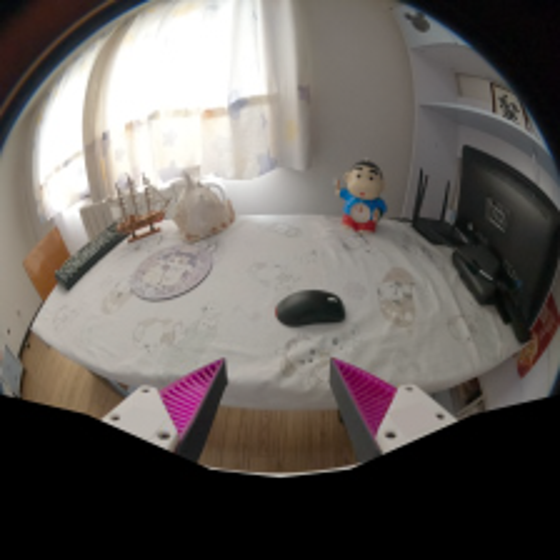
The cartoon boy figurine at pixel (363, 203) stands 0.205 m high.
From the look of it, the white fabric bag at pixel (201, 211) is 0.572 m from the camera.
